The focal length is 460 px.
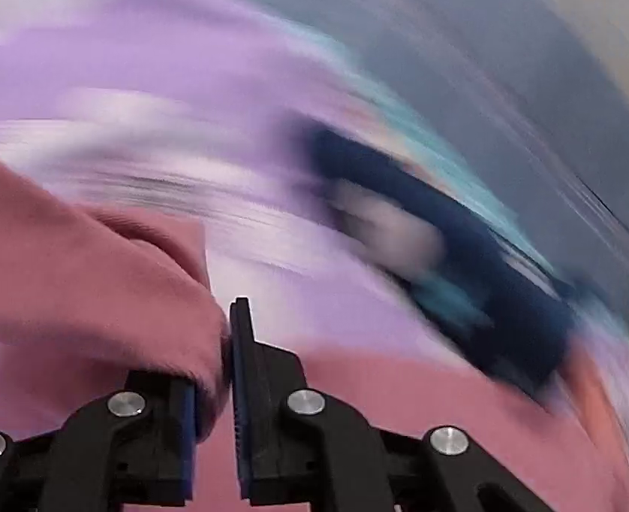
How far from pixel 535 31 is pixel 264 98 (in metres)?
0.739

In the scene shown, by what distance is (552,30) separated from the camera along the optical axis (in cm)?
84.3

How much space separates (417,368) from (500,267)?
14.4 centimetres

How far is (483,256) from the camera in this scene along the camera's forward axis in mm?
402

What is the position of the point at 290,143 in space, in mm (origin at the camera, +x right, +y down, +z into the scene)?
(-23, -112, 458)

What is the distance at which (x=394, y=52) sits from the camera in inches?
28.78

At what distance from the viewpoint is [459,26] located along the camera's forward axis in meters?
0.778

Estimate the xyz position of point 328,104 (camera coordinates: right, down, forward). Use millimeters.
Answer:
(20, -175, 523)

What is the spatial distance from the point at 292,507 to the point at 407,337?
0.588ft

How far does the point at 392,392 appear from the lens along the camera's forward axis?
0.892 feet

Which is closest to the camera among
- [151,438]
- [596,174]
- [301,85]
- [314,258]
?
[151,438]

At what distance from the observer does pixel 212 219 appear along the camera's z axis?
0.973 ft

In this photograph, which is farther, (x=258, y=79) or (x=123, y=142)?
(x=258, y=79)

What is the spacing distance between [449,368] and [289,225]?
17.0cm

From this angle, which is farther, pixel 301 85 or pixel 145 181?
pixel 301 85

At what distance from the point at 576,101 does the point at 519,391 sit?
0.813 metres

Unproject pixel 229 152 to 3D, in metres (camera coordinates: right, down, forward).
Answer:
(-0.069, -0.084, 0.370)

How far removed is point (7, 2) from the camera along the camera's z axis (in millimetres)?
253

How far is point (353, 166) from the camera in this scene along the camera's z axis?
44.3 centimetres

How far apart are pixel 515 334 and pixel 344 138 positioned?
0.249 meters

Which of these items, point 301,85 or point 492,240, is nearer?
point 492,240

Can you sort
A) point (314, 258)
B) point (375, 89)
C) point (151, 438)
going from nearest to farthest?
point (151, 438) → point (314, 258) → point (375, 89)

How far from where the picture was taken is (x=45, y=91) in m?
0.257
